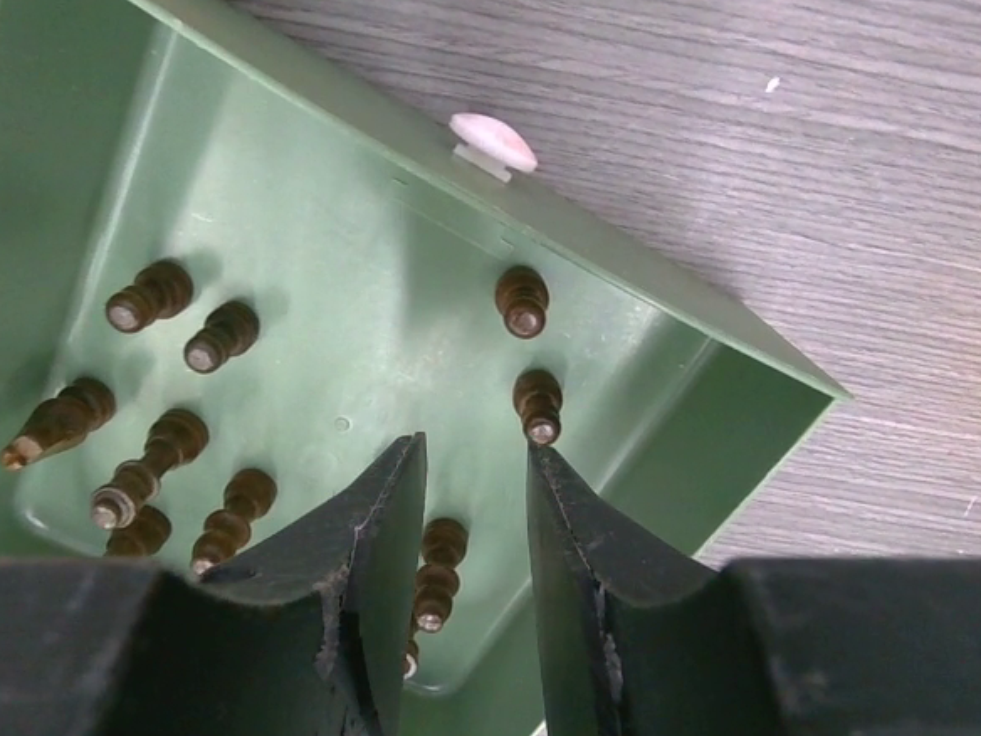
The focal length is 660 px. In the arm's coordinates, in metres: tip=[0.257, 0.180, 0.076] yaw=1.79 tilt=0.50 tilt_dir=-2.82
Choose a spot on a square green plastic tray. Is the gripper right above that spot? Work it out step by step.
Square green plastic tray: pixel (148, 125)
Spot straight below the gripper: (486, 366)
Offset right in the image ≈ -0.093 m
Offset up in the image ≈ 0.070 m
Image right, in the arm's axes = (cos(yaw), sin(yaw)) = (cos(1.79), sin(1.79)) = (-0.217, 0.976)
Image up, in the arm's axes = (-sin(yaw), cos(yaw)) = (-0.976, -0.217)
Move = offset right · image right + offset up · image up = -0.093 · (-0.217, 0.976) + 0.070 · (-0.976, -0.217) = (-0.048, -0.106) m
Goal = tip + move = (0.257, 0.180) + (-0.048, -0.106) = (0.209, 0.074) m
Distance to move = √((-0.048)² + (-0.106)²) = 0.116 m
Lined up (within 0.02 m)? 0.116 ≥ 0.02, so no
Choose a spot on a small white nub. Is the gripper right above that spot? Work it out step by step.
Small white nub: pixel (491, 145)
Spot straight below the gripper: (486, 366)
Offset right in the image ≈ 0.003 m
Offset up in the image ≈ 0.067 m
Image right, in the arm's axes = (cos(yaw), sin(yaw)) = (cos(1.79), sin(1.79)) = (-0.217, 0.976)
Image up, in the arm's axes = (-sin(yaw), cos(yaw)) = (-0.976, -0.217)
Move = offset right · image right + offset up · image up = 0.003 · (-0.217, 0.976) + 0.067 · (-0.976, -0.217) = (-0.066, -0.012) m
Goal = tip + move = (0.257, 0.180) + (-0.066, -0.012) = (0.191, 0.168) m
Distance to move = √((-0.066)² + (-0.012)²) = 0.067 m
Lined up (within 0.02 m)? 0.067 ≥ 0.02, so no
